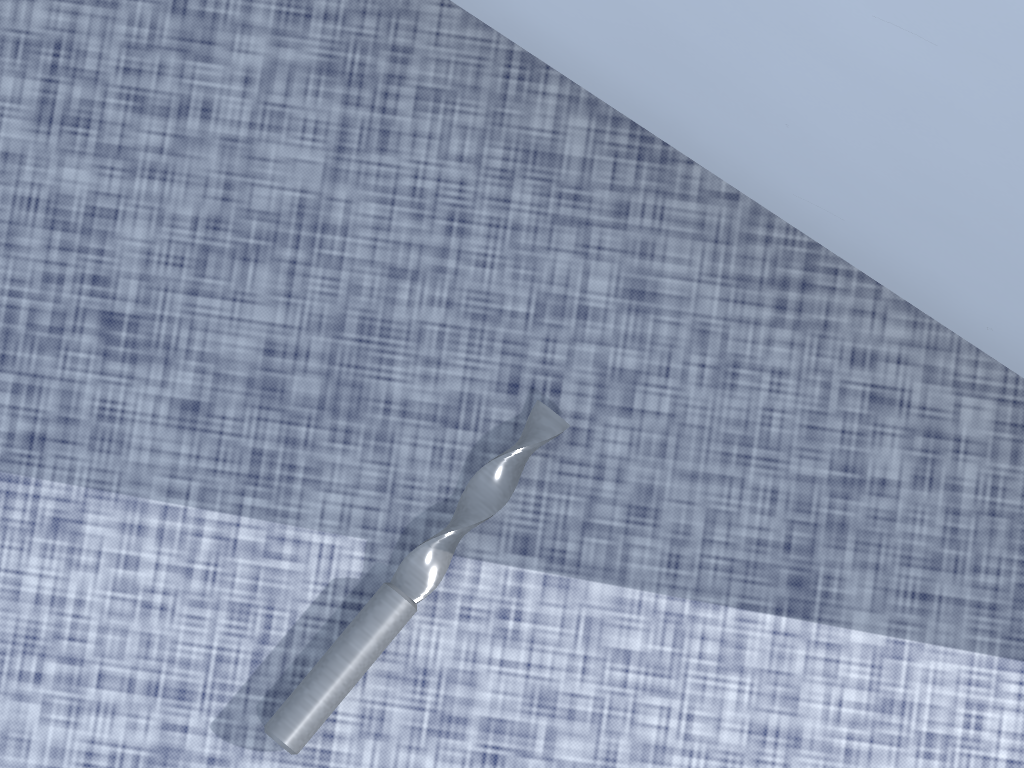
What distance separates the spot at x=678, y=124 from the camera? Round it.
0.64 meters

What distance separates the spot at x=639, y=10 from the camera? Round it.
0.58 meters

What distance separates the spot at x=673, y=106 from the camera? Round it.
0.63 meters

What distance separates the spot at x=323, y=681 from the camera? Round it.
0.64 meters

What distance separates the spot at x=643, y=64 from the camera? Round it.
0.62 meters

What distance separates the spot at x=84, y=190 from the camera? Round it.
0.66 meters

